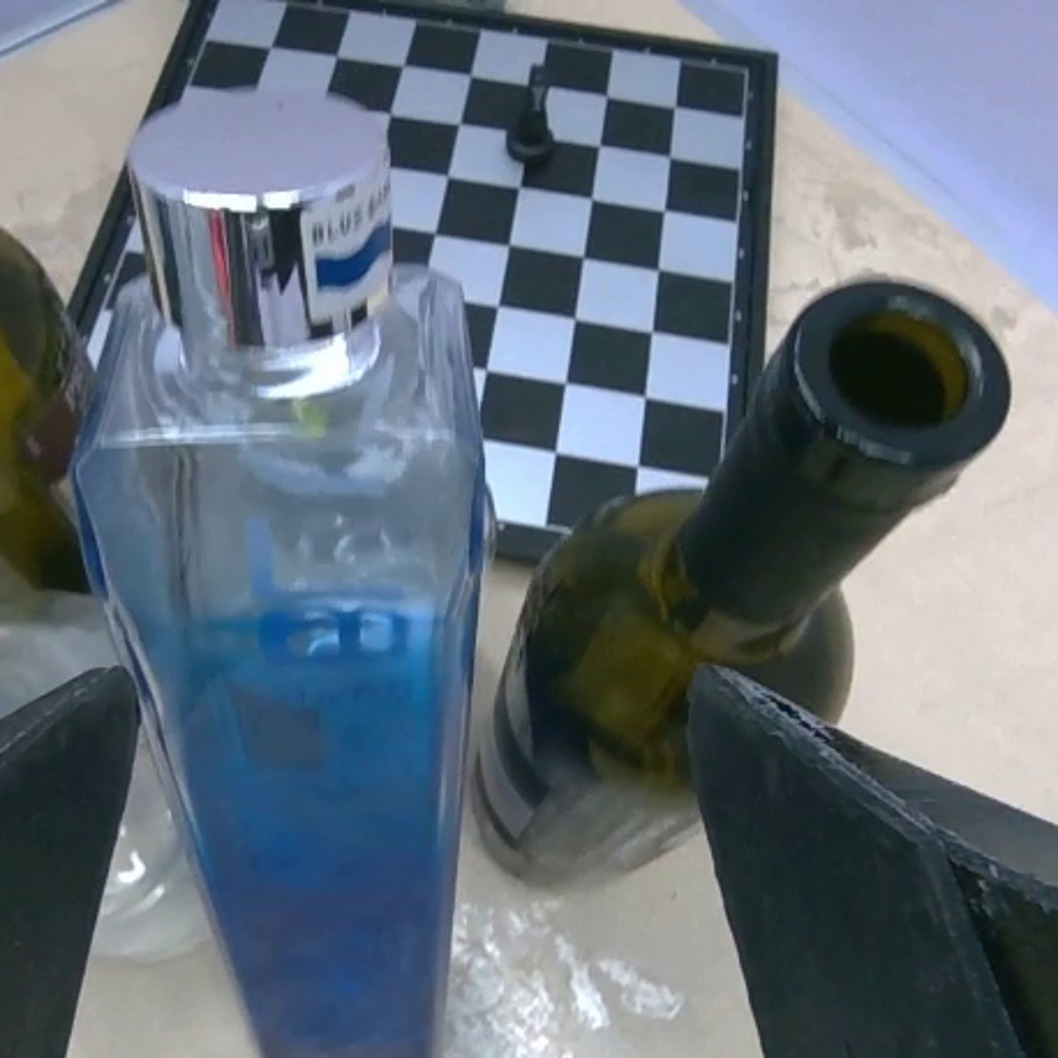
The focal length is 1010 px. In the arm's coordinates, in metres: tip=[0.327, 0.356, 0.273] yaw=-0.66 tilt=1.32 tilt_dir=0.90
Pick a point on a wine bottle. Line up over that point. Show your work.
Wine bottle: at (677, 613)
Going straight down, the gripper lands at: (401, 839)
Offset right in the picture ≈ 0.052 m
Offset up in the picture ≈ 0.037 m
Picture right, in the arm's axes = (cos(yaw), sin(yaw)) = (cos(-0.66), sin(-0.66)) = (0.790, -0.613)
Picture up, in the arm's axes = (-sin(yaw), cos(yaw)) = (0.613, 0.790)
Move = offset right · picture right + offset up · picture up = 0.052 · (0.790, -0.613) + 0.037 · (0.613, 0.790) = (0.064, -0.003) m
Goal = tip + move = (0.327, 0.356) + (0.064, -0.003) = (0.391, 0.353) m
Length of the move = √(0.064² + (-0.003)²) = 0.064 m
Lined up to begin with (within 0.02 m)? 0.064 ≥ 0.02, so no
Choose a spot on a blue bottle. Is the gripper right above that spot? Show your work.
Blue bottle: at (310, 763)
Going straight down, the gripper lands at: (401, 839)
Offset right in the picture ≈ -0.016 m
Offset up in the picture ≈ 0.008 m
Picture right, in the arm's axes = (cos(yaw), sin(yaw)) = (cos(-0.66), sin(-0.66)) = (0.790, -0.613)
Picture up, in the arm's axes = (-sin(yaw), cos(yaw)) = (0.613, 0.790)
Move = offset right · picture right + offset up · picture up = -0.016 · (0.790, -0.613) + 0.008 · (0.613, 0.790) = (-0.008, 0.016) m
Goal = tip + move = (0.327, 0.356) + (-0.008, 0.016) = (0.319, 0.372) m
Length of the move = √((-0.008)² + 0.016²) = 0.018 m
Lined up (within 0.02 m)? 0.018 < 0.02, so yes
